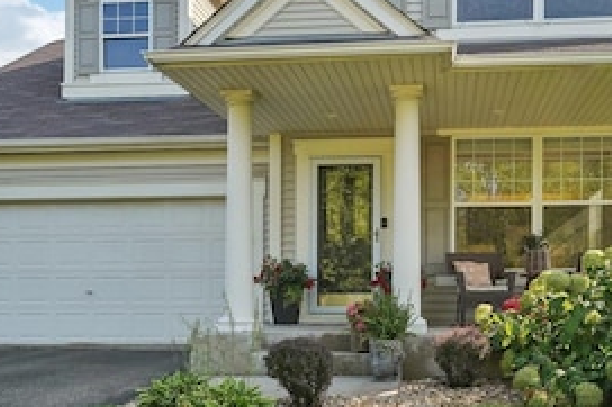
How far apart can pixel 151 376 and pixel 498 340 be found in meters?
3.97

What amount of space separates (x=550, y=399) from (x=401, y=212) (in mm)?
2465

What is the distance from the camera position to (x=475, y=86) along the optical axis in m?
7.55

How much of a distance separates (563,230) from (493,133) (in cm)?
153

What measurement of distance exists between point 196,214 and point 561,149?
5.13 m

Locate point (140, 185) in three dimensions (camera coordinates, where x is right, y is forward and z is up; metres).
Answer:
(-2.29, 10.89, 0.29)

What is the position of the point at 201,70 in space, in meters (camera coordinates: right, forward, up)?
(-0.97, 7.11, 1.27)

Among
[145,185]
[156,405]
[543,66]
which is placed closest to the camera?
[156,405]

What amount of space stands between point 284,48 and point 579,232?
4.87 meters

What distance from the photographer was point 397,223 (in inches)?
278

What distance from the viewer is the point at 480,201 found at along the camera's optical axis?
9.57 meters

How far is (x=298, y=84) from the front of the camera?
7418mm

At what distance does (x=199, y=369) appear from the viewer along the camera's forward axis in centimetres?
753

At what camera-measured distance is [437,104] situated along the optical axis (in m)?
8.33

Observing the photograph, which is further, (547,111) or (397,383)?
(547,111)

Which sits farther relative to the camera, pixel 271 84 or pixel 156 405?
pixel 271 84

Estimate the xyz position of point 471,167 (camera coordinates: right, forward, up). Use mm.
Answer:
(2203, 9627, 483)

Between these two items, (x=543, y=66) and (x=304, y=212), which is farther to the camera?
(x=304, y=212)

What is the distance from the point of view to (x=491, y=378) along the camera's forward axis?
6.09 meters

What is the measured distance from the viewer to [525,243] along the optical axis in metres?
9.36

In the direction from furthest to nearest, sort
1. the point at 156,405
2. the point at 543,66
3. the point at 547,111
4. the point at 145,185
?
the point at 145,185
the point at 547,111
the point at 543,66
the point at 156,405

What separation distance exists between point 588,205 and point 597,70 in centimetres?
277

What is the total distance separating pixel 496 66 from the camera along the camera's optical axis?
6.96 m
